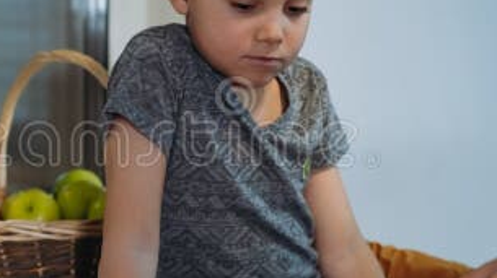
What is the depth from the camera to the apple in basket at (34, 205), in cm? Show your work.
Opposite edges: (1, 206), (60, 210)
True size across the view ≈ 7.1 cm
Size in pixels = √((60 - 1)² + (210 - 206)²) = 59 px
Focal length ≈ 1410 px
Depth = focal length · true size / size in pixels = 1410 · 7.1 / 59 = 169.7 cm
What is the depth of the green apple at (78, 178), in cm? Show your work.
Opposite edges: (53, 187), (103, 182)
True size across the view ≈ 6.4 cm
Size in pixels = √((103 - 53)² + (187 - 182)²) = 50 px
Depth = focal length · true size / size in pixels = 1410 · 6.4 / 50 = 180.5 cm
